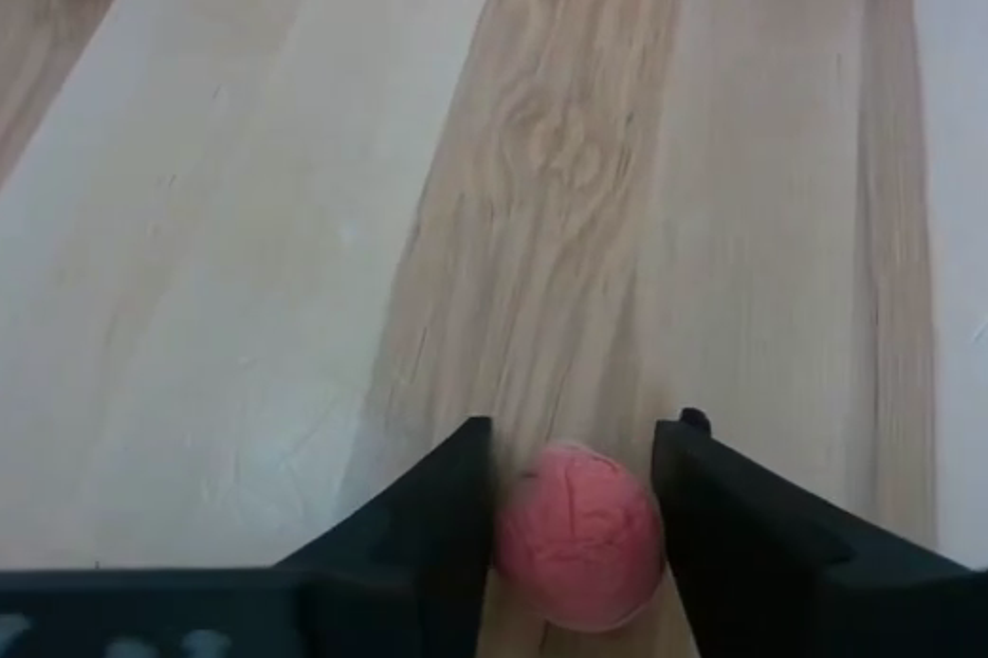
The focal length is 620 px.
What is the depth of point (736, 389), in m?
0.116
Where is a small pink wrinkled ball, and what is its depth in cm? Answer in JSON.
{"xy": [579, 533], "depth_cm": 8.9}
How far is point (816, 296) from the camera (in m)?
0.122
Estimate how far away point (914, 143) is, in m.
0.134
